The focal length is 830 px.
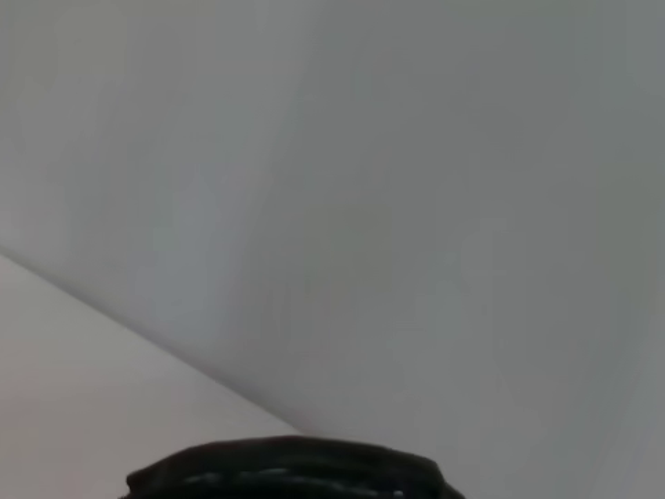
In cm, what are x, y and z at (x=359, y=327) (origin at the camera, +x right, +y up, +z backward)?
(1.8, -5.1, -54.7)

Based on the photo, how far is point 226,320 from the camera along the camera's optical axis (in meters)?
0.616

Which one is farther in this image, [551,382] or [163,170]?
[163,170]

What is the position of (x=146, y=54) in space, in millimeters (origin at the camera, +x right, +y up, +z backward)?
(-145, 153, -649)

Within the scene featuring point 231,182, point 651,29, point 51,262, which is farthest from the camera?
point 51,262

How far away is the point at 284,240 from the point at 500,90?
0.185 m

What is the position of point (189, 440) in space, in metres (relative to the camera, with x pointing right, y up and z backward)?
(-0.087, -0.116, -0.508)

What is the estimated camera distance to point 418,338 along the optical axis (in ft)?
1.708

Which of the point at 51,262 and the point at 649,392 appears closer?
the point at 649,392

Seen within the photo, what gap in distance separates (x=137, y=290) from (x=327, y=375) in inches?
7.70

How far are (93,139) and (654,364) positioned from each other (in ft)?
1.540

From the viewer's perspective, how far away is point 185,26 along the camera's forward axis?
2.041 ft

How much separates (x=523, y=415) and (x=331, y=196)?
0.607ft

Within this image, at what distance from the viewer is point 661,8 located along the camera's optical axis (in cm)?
42.3

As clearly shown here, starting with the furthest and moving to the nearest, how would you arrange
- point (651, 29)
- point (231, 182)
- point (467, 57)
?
point (231, 182) > point (467, 57) > point (651, 29)

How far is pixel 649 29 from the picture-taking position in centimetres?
42.8

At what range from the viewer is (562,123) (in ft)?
1.507

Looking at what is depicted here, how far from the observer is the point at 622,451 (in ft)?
1.468

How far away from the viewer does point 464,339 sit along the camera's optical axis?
19.78 inches

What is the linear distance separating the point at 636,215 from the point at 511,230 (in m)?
0.071

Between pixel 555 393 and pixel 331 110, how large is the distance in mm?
227

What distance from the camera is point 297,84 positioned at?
0.567 meters

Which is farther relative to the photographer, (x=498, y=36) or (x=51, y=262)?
(x=51, y=262)
